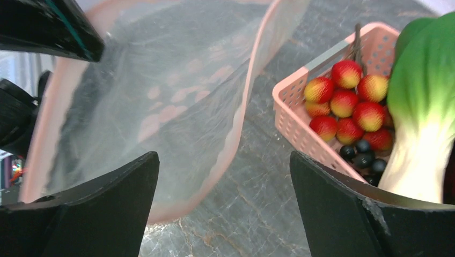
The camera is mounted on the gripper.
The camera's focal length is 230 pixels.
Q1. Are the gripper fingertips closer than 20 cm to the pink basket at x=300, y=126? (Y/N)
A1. Y

